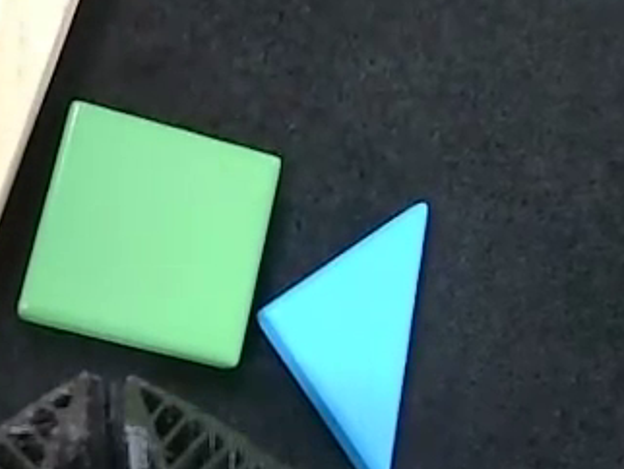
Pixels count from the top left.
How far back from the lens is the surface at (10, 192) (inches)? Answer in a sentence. The surface at (10, 192) sits about 5.7 in away.
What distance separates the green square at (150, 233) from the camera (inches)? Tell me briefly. Approximately 5.6 in.
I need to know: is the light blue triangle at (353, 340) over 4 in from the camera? yes
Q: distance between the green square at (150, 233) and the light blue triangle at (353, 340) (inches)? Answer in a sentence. I'd say 1.5 in.
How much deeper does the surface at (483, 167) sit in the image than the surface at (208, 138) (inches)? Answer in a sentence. It's 0.9 in deeper.
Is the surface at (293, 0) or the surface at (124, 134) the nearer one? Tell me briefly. The surface at (124, 134).
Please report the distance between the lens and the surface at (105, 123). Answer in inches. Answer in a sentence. I'd estimate 5.6 in.
